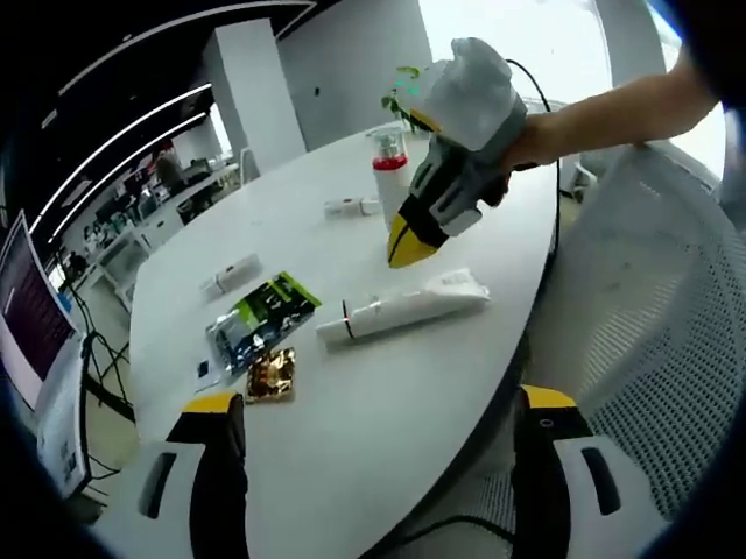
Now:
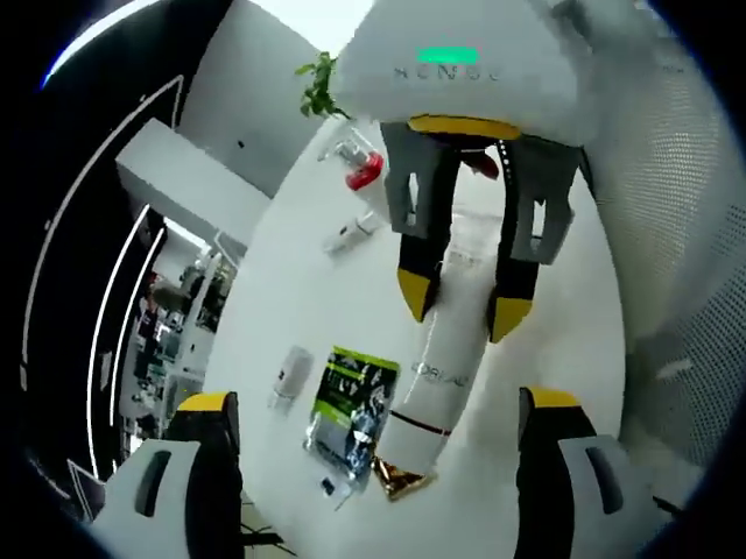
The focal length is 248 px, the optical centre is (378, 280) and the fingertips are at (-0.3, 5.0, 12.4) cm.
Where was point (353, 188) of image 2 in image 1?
[376, 168]
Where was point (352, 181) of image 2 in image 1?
[377, 163]
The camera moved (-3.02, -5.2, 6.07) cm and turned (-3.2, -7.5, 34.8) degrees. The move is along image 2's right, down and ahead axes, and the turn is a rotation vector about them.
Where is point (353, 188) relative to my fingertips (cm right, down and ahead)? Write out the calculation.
Match in image 1: (376, 168)
Lens distortion: too large to triangulate
Depth by eye ≈ 22.4 cm
Right of the camera ≈ -2.4 cm
Down from the camera ≈ -8.8 cm
From the fingertips = (right, down, depth) − fingertips = (-2.4, -8.8, 22.4) − (-0.3, 5.0, 12.4) = (-2.1, -13.8, 10.0) cm
Is that point where the fingertips would close? no
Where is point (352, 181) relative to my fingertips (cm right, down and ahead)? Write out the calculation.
Match in image 1: (377, 163)
Lens distortion: too large to triangulate
Depth by eye ≈ 22.0 cm
Right of the camera ≈ -2.5 cm
Down from the camera ≈ -9.3 cm
From the fingertips = (right, down, depth) − fingertips = (-2.5, -9.3, 22.0) − (-0.3, 5.0, 12.4) = (-2.2, -14.3, 9.6) cm
Is that point where the fingertips would close? no
